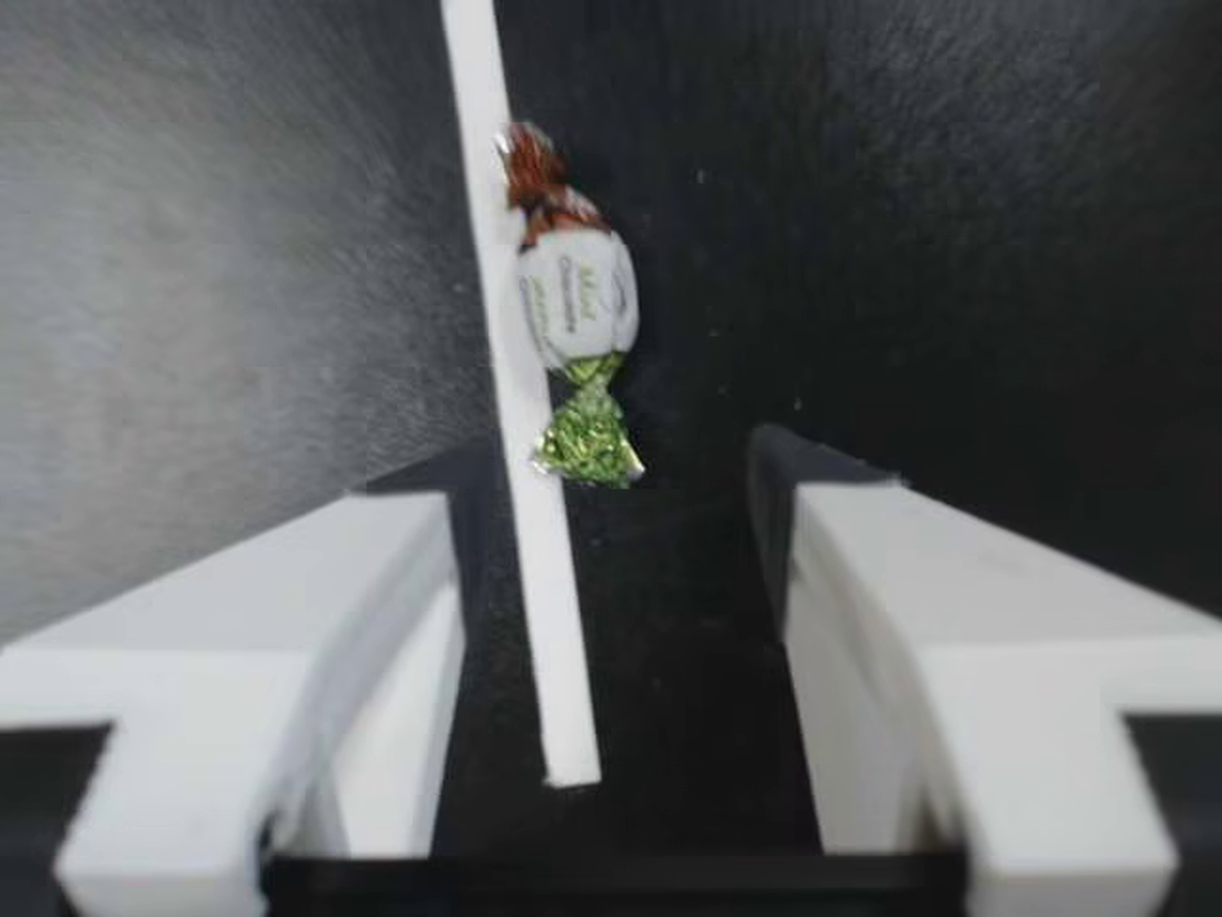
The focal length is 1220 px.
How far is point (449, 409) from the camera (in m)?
0.23
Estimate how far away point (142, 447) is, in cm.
23.1
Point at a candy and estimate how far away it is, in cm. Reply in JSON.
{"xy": [573, 297], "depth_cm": 20.6}
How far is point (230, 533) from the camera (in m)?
0.23
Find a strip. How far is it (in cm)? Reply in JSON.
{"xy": [527, 499], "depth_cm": 22.3}
